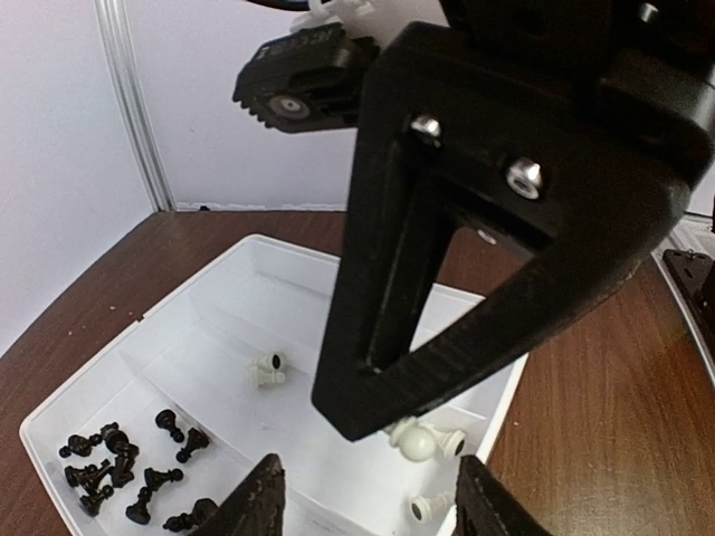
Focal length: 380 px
In the comparison between the spot at pixel (584, 479) and the spot at pixel (379, 194), the closer to the camera is the spot at pixel (379, 194).
Depth-wise, of the spot at pixel (140, 145) and the spot at pixel (125, 389), the nearer is the spot at pixel (125, 389).
From the viewpoint of this photo, the spot at pixel (302, 290) is 337 mm away.
The 3D distance between the spot at pixel (140, 145) and the spot at pixel (584, 479) comes to 700 mm.
The straight-line distance between the spot at pixel (379, 194) and the spot at pixel (123, 73) is 621 mm.
